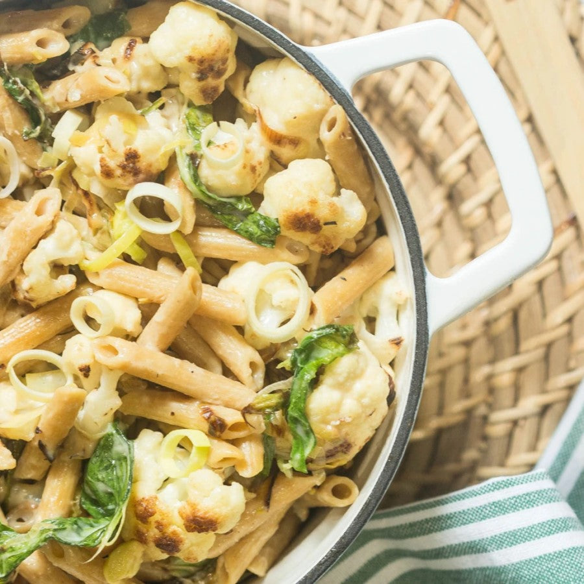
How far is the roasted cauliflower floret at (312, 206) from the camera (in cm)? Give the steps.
Edges: (276, 173), (342, 245)
Actual span ~ 3.2 cm
Span in pixels = sqrt((342 - 276)**2 + (245 - 173)**2) = 98 px
Focal length ~ 1880 px
Depth = focal length * actual span / span in pixels = 1880 * 3.2 / 98 = 61.4 cm
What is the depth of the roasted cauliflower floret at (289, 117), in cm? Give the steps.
Edges: (286, 58), (286, 164)
Actual span ~ 3.5 cm
Span in pixels = 164 - 58 = 106 px
Depth = focal length * actual span / span in pixels = 1880 * 3.5 / 106 = 62.1 cm
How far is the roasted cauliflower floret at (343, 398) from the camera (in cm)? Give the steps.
Edges: (380, 364), (308, 467)
Actual span ~ 4.1 cm
Span in pixels = sqrt((380 - 308)**2 + (467 - 364)**2) = 126 px
Depth = focal length * actual span / span in pixels = 1880 * 4.1 / 126 = 61.2 cm
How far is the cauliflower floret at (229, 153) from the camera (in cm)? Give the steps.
Edges: (237, 118), (237, 196)
Actual span ~ 2.6 cm
Span in pixels = 196 - 118 = 78 px
Depth = focal length * actual span / span in pixels = 1880 * 2.6 / 78 = 62.7 cm
